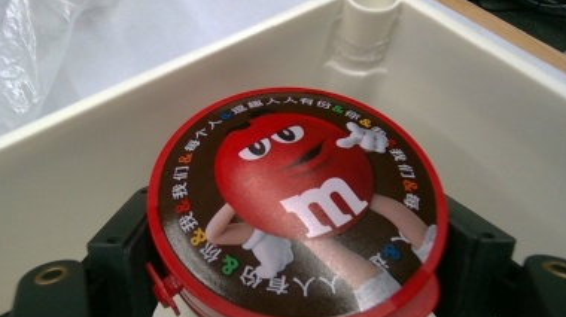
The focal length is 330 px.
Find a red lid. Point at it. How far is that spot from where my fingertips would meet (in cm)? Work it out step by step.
Where the fingertips would meet: pixel (281, 195), depth ≈ 11.2 cm
Red lid: pixel (298, 209), depth ≈ 6.1 cm
Forward = object depth - fingertip depth = 6.1 - 11.2 = -5.1 cm
Right of the fingertips ≈ -0.1 cm
Down from the fingertips ≈ -0.1 cm
Distance = sqrt(forward^2 + right^2 + down^2) = sqrt((-5.1)^2 + (-0.1)^2 + (-0.1)^2) = 5.1 cm
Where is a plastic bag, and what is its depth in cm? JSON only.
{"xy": [5, 34], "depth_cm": 13.2}
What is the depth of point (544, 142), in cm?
8.9
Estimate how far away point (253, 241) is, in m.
0.06
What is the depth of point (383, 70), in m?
0.12
